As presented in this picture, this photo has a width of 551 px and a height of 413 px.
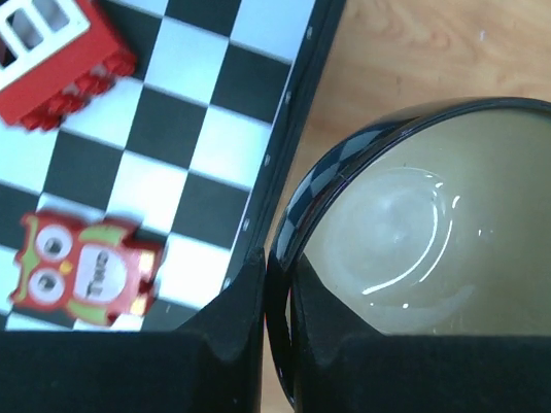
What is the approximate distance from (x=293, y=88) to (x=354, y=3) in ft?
0.21

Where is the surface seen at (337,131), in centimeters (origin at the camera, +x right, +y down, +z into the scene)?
(3.6, -4.4, 26.0)

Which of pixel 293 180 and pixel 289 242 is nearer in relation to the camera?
pixel 289 242

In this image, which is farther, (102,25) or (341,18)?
(341,18)

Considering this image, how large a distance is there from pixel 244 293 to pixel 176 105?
157mm

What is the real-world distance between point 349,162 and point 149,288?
0.16 meters

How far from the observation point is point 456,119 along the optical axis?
0.457 feet

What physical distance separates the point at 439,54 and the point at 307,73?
0.08 meters

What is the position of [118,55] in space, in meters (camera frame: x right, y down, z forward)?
(-0.072, -0.070, 0.204)

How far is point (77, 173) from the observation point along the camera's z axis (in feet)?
0.78

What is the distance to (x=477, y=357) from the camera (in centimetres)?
3.3

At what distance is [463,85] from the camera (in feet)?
0.85

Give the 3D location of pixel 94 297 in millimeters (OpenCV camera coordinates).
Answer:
(-93, 46, 228)

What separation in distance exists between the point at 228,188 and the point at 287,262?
0.438 feet

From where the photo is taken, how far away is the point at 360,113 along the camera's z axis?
259 mm

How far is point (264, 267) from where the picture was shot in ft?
0.40

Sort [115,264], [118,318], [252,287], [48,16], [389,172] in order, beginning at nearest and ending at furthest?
1. [252,287]
2. [389,172]
3. [48,16]
4. [115,264]
5. [118,318]

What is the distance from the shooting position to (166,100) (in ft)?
0.77

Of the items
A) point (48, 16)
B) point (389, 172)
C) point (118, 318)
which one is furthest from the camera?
point (118, 318)

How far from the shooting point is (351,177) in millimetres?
110

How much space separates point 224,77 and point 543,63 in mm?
189

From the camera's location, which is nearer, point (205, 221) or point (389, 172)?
point (389, 172)

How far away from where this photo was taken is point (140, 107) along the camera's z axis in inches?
9.19
